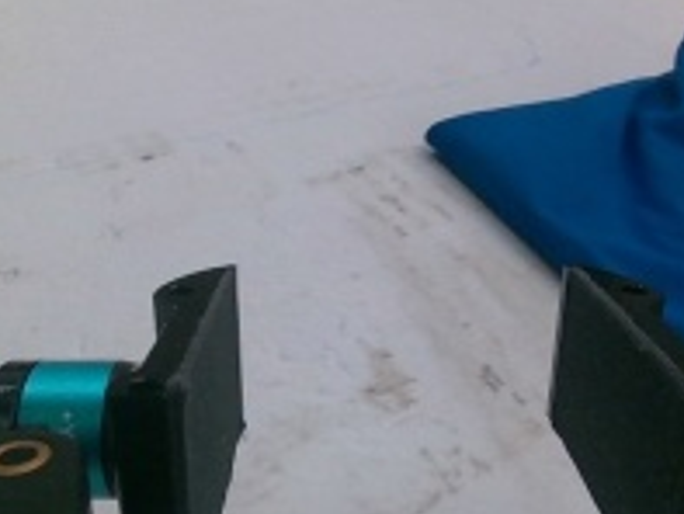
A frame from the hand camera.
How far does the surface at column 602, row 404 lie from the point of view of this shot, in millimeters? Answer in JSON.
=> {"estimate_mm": 98}
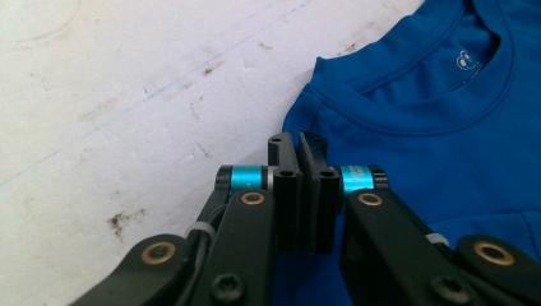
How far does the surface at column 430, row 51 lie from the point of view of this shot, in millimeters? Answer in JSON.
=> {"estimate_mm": 142}
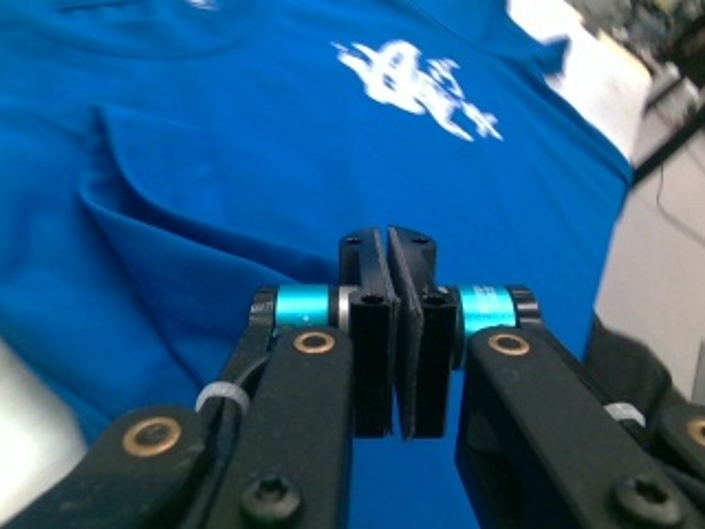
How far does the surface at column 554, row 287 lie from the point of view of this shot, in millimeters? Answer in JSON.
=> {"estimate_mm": 213}
